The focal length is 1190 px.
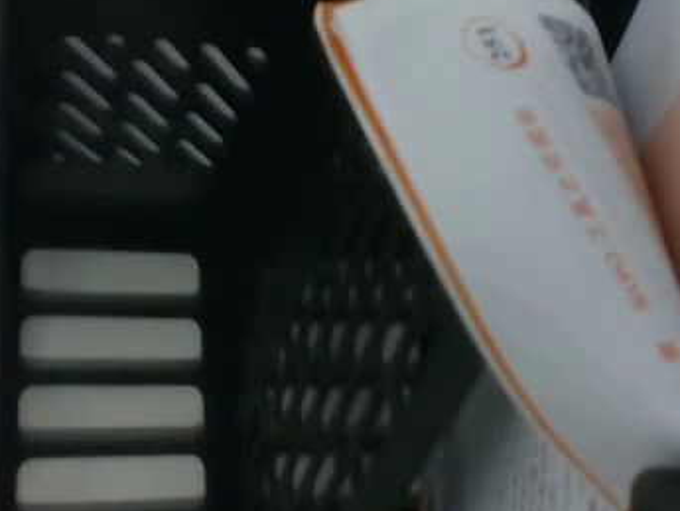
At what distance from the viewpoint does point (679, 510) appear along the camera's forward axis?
0.331ft

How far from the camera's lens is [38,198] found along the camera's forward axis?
39.9 cm

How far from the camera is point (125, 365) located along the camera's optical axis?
0.42 m

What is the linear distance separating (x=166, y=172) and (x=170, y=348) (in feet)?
0.23

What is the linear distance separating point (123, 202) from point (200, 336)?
0.06 metres

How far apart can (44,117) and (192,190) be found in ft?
0.22

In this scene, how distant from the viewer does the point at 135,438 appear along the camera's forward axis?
419 millimetres

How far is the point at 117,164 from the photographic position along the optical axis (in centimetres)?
39.2

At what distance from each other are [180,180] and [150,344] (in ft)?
0.21

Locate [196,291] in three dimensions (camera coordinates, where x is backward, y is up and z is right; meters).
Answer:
(-0.436, -0.013, -0.053)

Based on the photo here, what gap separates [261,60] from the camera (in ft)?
1.08

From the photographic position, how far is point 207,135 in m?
0.38

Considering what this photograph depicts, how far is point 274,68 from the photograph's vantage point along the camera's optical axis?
0.33m

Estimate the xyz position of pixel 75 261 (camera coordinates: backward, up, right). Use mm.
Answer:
(-427, -2, -95)

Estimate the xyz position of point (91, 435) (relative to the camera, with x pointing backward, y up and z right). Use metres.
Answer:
(-0.416, -0.063, -0.087)

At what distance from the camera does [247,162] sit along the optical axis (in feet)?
1.26
